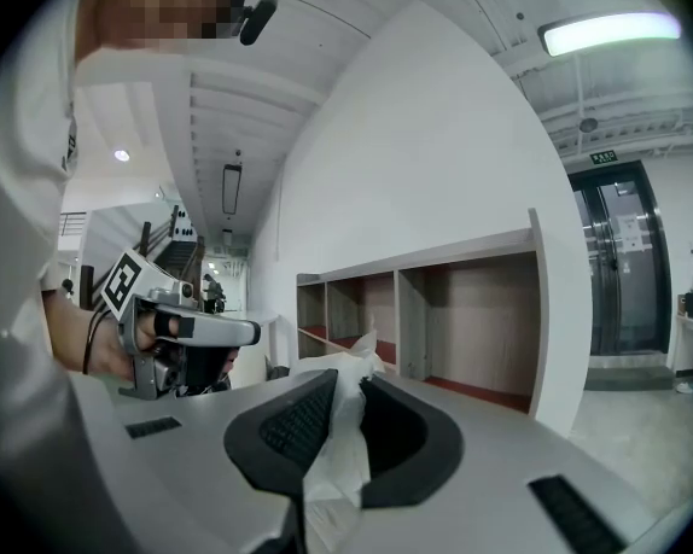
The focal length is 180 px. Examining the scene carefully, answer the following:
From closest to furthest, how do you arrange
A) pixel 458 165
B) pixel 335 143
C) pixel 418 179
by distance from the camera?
1. pixel 458 165
2. pixel 418 179
3. pixel 335 143

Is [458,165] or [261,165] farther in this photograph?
[261,165]

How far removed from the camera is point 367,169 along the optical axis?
2.241 ft

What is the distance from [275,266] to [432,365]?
180.1 centimetres

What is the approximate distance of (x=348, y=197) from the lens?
2.589 feet

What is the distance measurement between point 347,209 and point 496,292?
661 mm

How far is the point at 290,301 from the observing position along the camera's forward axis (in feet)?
4.66

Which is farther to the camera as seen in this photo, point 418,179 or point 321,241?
point 321,241

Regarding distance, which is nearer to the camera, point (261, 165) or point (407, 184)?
point (407, 184)

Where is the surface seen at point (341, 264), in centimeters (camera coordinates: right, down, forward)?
(-2.4, -5.4, 81.3)

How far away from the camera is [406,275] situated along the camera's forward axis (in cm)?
38.6

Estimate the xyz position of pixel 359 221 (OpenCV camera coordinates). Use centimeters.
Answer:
(5.0, -22.3, 71.4)

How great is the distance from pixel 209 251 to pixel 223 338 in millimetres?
5316

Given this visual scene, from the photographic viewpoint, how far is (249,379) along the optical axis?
1191 mm

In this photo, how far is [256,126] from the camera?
1.48 meters

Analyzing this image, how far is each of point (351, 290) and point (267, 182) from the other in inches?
102.51

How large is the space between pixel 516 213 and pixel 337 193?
0.77 m

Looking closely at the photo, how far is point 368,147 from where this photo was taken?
67.9cm

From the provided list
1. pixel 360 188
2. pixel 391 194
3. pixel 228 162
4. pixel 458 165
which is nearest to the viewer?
pixel 458 165

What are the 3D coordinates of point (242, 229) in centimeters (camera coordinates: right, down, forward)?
(-254.7, -115.6, 407.3)

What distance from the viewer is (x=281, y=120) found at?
1.46 metres

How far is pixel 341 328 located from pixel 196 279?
13.793 feet

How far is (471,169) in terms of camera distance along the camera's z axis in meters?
0.35
